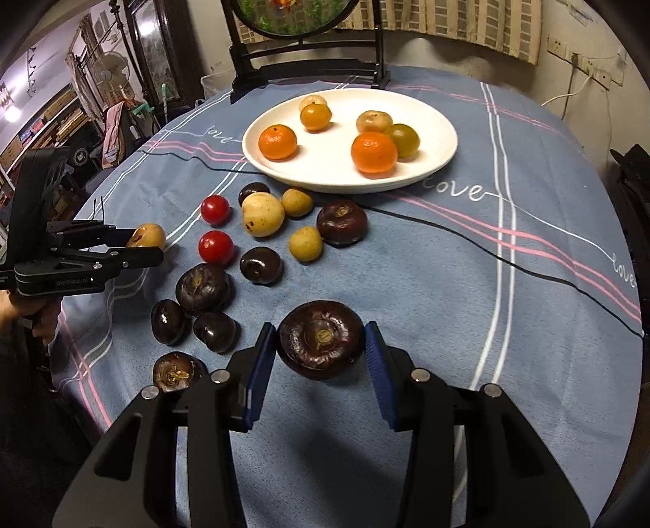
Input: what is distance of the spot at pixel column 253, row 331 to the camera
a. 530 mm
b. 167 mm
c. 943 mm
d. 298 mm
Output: b
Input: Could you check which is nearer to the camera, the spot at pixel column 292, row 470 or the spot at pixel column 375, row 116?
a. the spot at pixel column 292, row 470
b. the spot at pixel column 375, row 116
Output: a
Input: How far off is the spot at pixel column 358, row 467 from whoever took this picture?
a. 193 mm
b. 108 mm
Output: b
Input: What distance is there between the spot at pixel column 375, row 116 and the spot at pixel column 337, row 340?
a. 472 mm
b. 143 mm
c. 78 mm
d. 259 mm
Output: d
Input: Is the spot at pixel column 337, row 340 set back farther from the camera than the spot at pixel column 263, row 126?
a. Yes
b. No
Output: b
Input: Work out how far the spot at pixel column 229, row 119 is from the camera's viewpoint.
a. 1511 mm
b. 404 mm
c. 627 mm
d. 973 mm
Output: b
